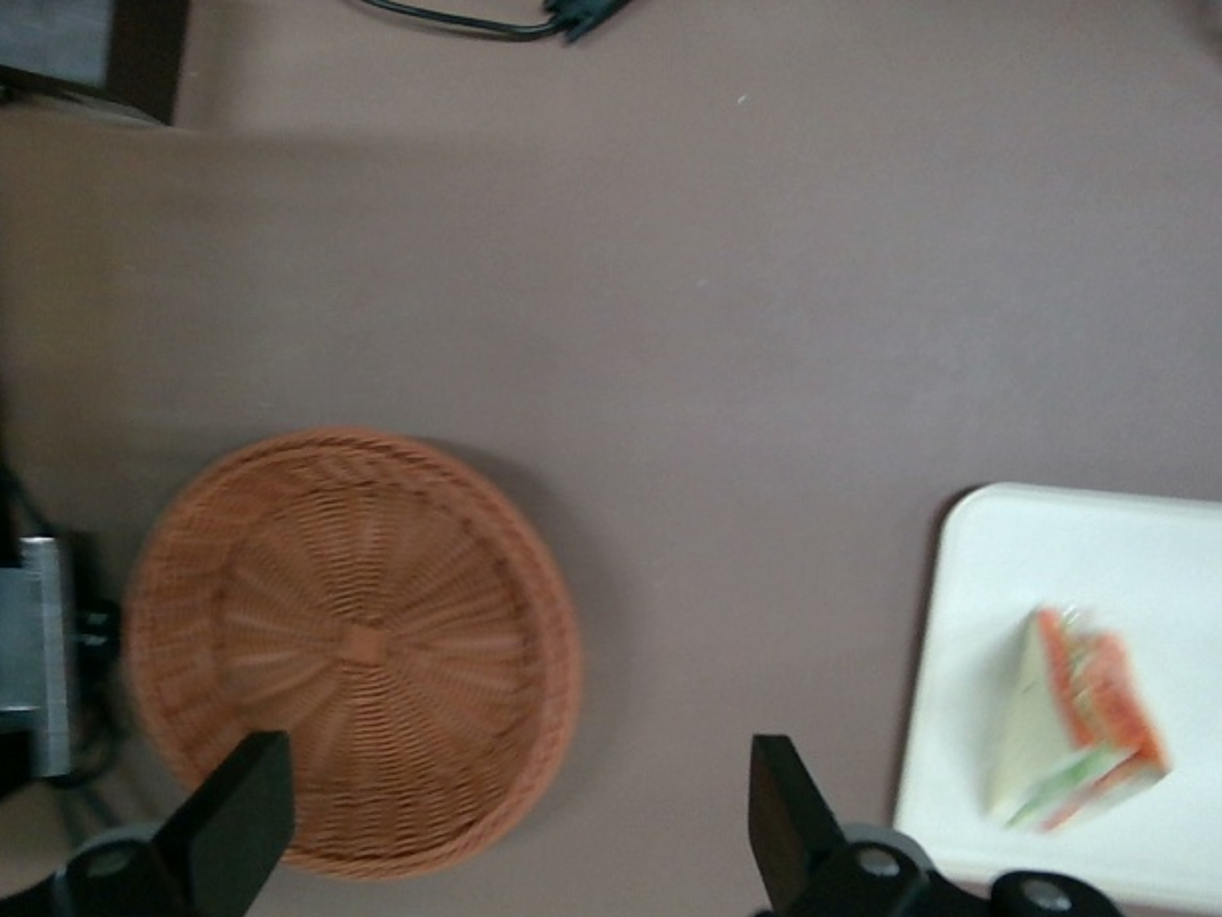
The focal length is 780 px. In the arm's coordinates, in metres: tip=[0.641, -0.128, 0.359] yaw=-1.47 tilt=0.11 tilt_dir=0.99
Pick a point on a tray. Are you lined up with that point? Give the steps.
Tray: at (982, 665)
Where the gripper would land: (610, 519)
Gap right in the picture ≈ 0.244 m
Gap up in the picture ≈ -0.096 m
Picture right, in the arm's axes = (cos(yaw), sin(yaw)) = (cos(-1.47), sin(-1.47)) = (0.101, -0.995)
Picture up, in the arm's axes = (-sin(yaw), cos(yaw)) = (0.995, 0.101)
Move = gap right × picture right + gap up × picture up = 0.244 × (0.101, -0.995) + (-0.096) × (0.995, 0.101) = (-0.071, -0.252) m
Target = tip + move = (0.641, -0.128) + (-0.071, -0.252) = (0.570, -0.380) m
Distance to move = √((-0.071)² + (-0.252)²) = 0.262 m
Lined up (within 0.02 m)? 0.262 ≥ 0.02, so no
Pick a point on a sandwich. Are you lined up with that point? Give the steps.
Sandwich: at (1080, 725)
Where the gripper would land: (610, 519)
Gap right in the picture ≈ 0.261 m
Gap up in the picture ≈ -0.102 m
Picture right, in the arm's axes = (cos(yaw), sin(yaw)) = (cos(-1.47), sin(-1.47)) = (0.101, -0.995)
Picture up, in the arm's axes = (-sin(yaw), cos(yaw)) = (0.995, 0.101)
Move = gap right × picture right + gap up × picture up = 0.261 × (0.101, -0.995) + (-0.102) × (0.995, 0.101) = (-0.075, -0.270) m
Target = tip + move = (0.641, -0.128) + (-0.075, -0.270) = (0.566, -0.398) m
Distance to move = √((-0.075)² + (-0.270)²) = 0.280 m
Lined up (within 0.02 m)? 0.280 ≥ 0.02, so no
